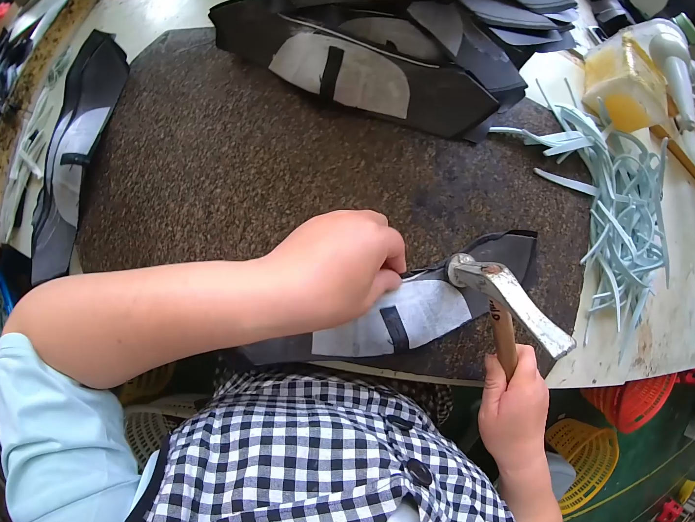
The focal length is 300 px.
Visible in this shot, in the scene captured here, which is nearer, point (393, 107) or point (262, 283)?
point (262, 283)

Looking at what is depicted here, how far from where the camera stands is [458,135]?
0.906 ft

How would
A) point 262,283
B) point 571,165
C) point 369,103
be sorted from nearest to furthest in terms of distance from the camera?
point 262,283
point 369,103
point 571,165

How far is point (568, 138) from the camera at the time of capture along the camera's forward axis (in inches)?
10.85

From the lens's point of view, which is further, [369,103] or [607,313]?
[607,313]

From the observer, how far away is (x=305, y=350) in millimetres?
270

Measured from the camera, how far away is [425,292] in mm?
262

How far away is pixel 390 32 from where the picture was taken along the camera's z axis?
0.722ft

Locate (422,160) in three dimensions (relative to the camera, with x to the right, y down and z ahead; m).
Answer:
(0.073, -0.099, 0.277)

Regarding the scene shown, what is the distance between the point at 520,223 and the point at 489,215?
0.137ft

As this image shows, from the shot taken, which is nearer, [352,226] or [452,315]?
[352,226]

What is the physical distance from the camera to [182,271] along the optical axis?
0.499 ft

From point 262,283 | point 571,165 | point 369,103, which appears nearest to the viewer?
point 262,283

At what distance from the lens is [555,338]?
0.479 feet

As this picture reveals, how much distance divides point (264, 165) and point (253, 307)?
0.166 m

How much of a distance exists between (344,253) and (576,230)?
1.002ft

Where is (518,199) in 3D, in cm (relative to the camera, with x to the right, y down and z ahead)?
(18.5, -6.7, 28.2)

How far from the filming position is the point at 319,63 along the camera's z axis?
0.228m

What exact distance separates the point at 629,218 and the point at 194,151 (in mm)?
546

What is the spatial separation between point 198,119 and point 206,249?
0.141 m

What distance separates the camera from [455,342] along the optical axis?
281 millimetres

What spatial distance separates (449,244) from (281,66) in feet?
0.826

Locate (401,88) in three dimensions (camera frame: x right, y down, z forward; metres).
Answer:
(0.050, -0.166, 0.250)
